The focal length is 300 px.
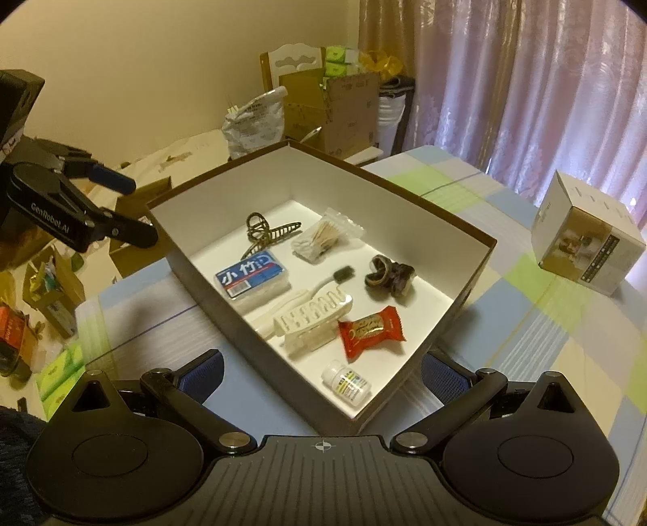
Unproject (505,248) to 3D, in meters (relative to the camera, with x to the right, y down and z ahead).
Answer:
(0.317, -0.057, 0.452)

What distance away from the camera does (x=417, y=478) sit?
0.150 feet

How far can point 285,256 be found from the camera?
435mm

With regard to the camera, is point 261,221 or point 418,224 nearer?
point 418,224

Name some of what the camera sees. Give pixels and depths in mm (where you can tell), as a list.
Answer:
- white cube carton [586, 247]
- small bottle [346, 382]: 282 mm

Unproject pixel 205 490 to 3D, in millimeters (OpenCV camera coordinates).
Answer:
(-20, 37, 41)

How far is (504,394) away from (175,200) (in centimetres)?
40.1

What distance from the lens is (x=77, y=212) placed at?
139mm

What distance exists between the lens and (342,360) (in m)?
0.328

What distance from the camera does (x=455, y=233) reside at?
32.3 cm

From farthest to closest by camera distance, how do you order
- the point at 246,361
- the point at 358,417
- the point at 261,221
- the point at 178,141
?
the point at 178,141
the point at 261,221
the point at 246,361
the point at 358,417

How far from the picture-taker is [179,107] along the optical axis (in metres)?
1.300

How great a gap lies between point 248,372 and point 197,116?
5.296ft

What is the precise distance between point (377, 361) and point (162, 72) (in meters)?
1.645

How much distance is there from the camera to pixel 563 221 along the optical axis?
1.143 ft

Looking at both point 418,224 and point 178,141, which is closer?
point 418,224

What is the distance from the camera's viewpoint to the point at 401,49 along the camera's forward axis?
4.395 feet

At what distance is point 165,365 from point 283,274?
0.185 meters
